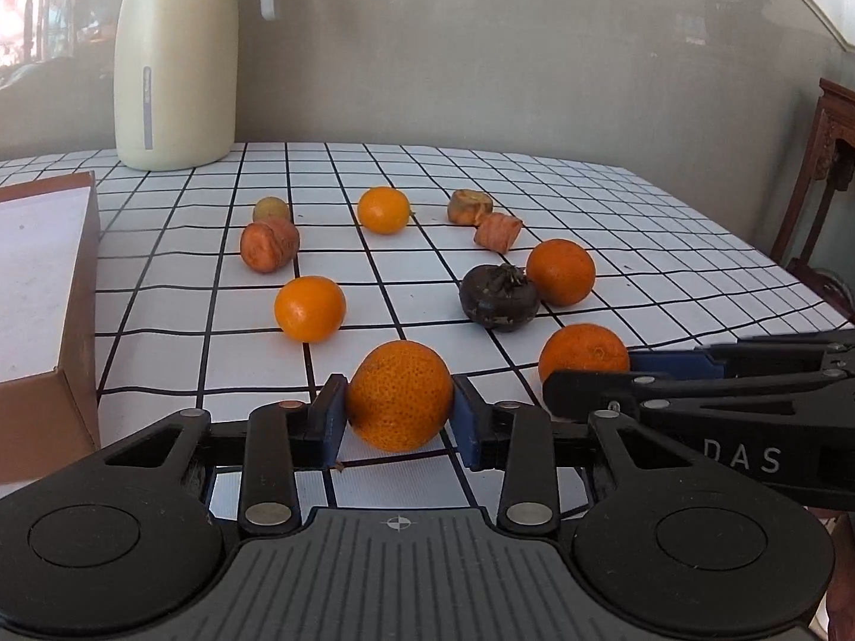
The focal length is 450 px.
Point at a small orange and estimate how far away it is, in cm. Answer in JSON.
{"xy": [308, 303], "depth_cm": 19.1}
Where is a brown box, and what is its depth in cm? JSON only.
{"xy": [47, 408], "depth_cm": 10.1}
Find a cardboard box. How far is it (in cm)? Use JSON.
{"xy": [24, 287], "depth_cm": 19.4}
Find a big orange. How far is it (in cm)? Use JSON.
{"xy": [559, 266], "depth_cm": 24.2}
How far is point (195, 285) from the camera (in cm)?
22.9
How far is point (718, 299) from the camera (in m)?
0.293
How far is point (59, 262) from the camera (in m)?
0.222
